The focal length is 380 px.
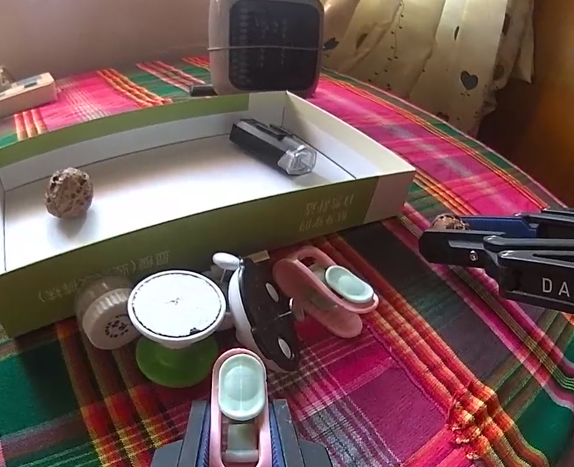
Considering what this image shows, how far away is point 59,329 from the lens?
5.56 inches

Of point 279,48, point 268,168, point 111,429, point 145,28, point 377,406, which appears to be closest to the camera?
point 111,429

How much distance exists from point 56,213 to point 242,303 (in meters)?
0.13

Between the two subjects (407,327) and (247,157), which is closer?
(407,327)

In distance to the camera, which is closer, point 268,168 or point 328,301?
point 328,301

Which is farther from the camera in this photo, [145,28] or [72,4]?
[145,28]

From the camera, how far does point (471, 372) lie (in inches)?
6.24

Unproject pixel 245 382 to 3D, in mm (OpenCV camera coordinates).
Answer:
(-12, 44, 106)

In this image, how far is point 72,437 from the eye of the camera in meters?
0.11

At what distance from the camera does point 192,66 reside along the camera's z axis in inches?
20.79

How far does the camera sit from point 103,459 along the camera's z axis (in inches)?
4.02

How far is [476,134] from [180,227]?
3.440ft

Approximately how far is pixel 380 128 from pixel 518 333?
26.4 centimetres

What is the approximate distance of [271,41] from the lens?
0.35m

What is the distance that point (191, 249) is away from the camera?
0.537ft

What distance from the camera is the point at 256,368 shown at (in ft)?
0.37

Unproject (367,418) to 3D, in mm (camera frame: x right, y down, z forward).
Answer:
(33, 70, 133)

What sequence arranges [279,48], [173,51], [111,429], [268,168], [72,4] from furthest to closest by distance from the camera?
1. [173,51]
2. [72,4]
3. [279,48]
4. [268,168]
5. [111,429]

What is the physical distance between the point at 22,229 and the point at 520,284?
254 mm

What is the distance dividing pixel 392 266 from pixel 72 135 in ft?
0.73

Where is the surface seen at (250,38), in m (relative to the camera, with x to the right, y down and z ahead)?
(-0.029, -0.194, 0.342)

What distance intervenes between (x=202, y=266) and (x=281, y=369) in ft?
0.22

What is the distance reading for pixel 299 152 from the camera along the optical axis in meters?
0.26
